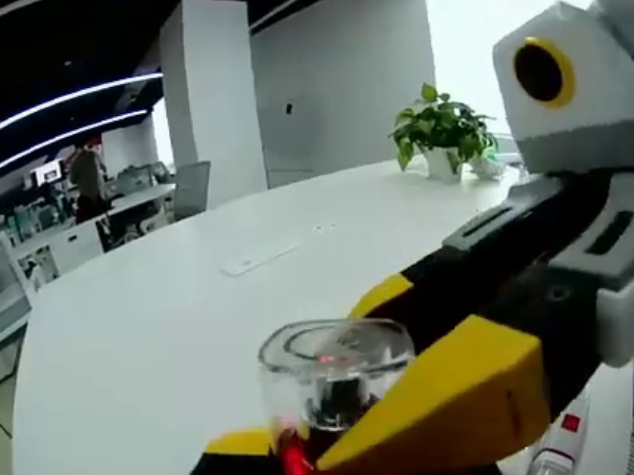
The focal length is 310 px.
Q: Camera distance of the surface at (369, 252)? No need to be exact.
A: 21 in.
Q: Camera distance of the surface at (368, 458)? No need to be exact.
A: 2 in.
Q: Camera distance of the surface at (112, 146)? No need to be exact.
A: 171 in.
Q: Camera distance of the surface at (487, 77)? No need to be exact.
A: 81 in.
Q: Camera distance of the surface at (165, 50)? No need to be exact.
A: 106 in.
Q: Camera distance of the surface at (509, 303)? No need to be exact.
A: 2 in.
